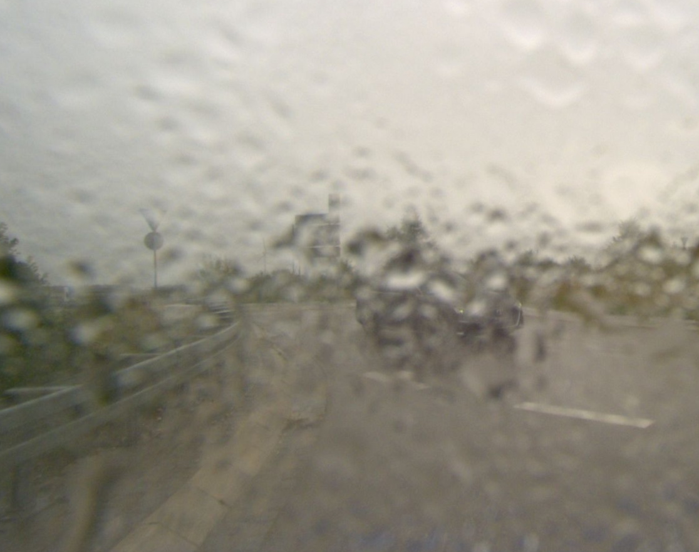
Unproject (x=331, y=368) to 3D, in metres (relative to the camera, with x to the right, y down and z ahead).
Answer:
(-0.15, 1.52, 9.87)

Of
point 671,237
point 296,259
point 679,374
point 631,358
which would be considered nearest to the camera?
point 679,374

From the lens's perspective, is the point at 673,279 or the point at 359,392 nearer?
the point at 359,392

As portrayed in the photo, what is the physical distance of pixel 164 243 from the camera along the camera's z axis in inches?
851

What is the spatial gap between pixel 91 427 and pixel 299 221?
84.9 ft

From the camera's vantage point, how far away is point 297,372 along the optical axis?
9791 mm

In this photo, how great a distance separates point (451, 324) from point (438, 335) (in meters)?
0.57

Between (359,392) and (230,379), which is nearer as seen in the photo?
(359,392)

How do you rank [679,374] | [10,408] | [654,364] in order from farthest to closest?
[10,408] → [654,364] → [679,374]

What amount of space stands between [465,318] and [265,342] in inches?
202

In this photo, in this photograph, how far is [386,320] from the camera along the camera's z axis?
12402 mm

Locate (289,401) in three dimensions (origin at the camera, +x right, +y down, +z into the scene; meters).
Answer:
(-0.61, 1.54, 7.51)

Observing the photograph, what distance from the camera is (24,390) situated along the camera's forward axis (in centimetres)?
985

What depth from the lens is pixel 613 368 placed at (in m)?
7.85

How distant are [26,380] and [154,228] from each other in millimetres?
11794

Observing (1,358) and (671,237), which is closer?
(1,358)

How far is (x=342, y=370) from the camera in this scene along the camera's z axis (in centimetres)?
955

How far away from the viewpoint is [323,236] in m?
29.2

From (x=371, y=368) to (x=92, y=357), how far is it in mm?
6058

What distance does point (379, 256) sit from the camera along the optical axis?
43.9 m

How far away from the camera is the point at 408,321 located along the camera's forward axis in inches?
463

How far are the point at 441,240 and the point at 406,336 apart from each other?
110 feet

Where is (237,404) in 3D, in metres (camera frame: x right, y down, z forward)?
(-1.14, 1.46, 7.11)
